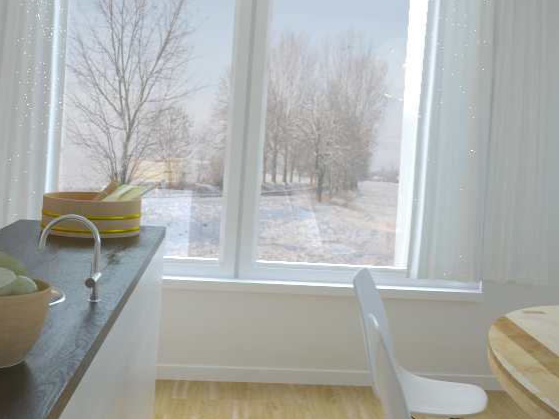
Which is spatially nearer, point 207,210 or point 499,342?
point 499,342

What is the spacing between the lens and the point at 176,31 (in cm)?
484

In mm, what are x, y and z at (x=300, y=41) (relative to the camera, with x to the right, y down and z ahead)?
(113, -936, 4879)

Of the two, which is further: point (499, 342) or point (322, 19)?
point (322, 19)

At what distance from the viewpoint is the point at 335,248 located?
5013 millimetres

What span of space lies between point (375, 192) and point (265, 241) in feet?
2.19

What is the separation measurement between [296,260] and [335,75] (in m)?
1.06

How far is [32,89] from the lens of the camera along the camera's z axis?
15.3 ft

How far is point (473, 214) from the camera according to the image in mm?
4800

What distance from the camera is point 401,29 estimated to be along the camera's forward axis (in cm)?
490

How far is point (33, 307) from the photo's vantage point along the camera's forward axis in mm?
1700

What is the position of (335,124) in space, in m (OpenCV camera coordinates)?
(0.31, -0.48, 4.94)

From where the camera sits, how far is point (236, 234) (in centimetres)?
500

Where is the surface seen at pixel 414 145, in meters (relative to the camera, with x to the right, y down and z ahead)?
(0.76, -0.36, 4.97)

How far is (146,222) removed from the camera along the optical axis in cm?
495

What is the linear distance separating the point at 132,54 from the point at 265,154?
3.00ft

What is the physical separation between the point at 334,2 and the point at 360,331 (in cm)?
183

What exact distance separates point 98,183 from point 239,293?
0.97 metres

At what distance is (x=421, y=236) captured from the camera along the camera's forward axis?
4835mm

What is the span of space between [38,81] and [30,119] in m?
0.21
